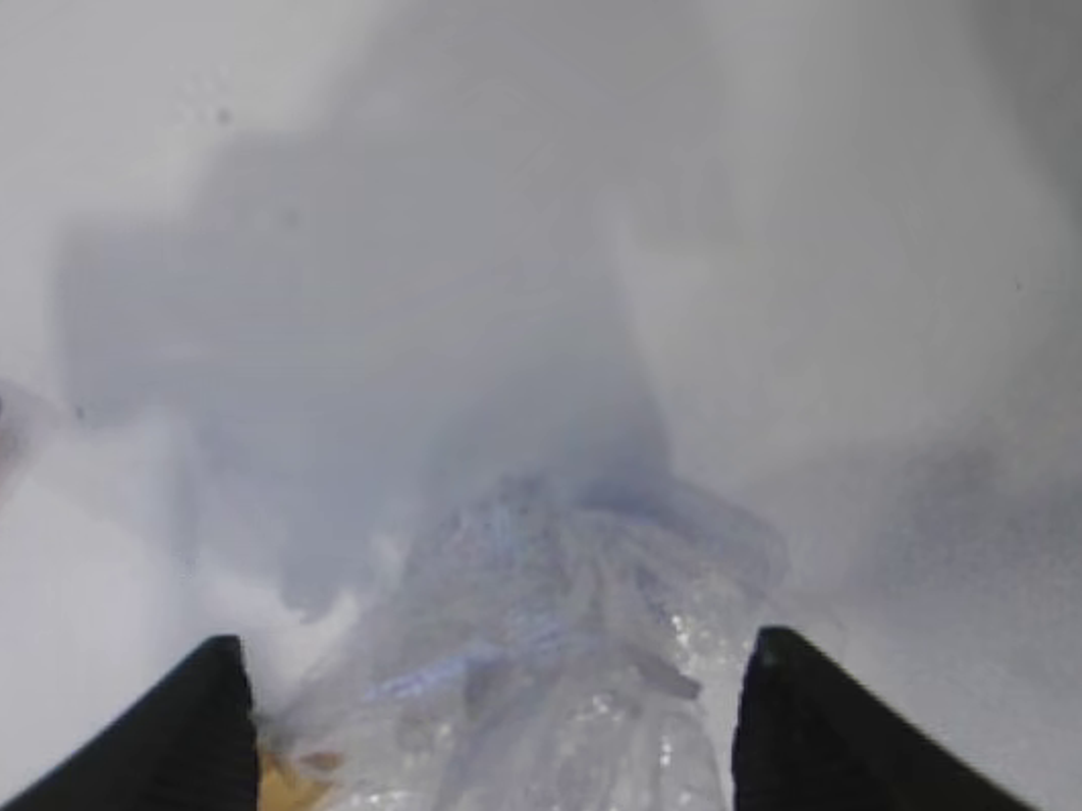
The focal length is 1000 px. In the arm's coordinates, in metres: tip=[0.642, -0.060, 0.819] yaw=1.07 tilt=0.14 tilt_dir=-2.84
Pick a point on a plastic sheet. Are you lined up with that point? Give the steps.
Plastic sheet: at (536, 754)
Spot straight below the gripper: (502, 575)
Error right in the picture ≈ 0.005 m
Error up in the picture ≈ -0.028 m
Picture right, in the arm's axes = (cos(yaw), sin(yaw)) = (cos(1.07), sin(1.07)) = (0.480, 0.877)
Picture up, in the arm's axes = (-sin(yaw), cos(yaw)) = (-0.877, 0.480)
Move = error right × picture right + error up × picture up = 0.005 × (0.480, 0.877) + (-0.028) × (-0.877, 0.480) = (0.027, -0.009) m
Target = tip + move = (0.642, -0.060) + (0.027, -0.009) = (0.669, -0.069) m
Distance to move = √(0.027² + (-0.009)²) = 0.028 m
Lined up (within 0.02 m)? 0.028 ≥ 0.02, so no
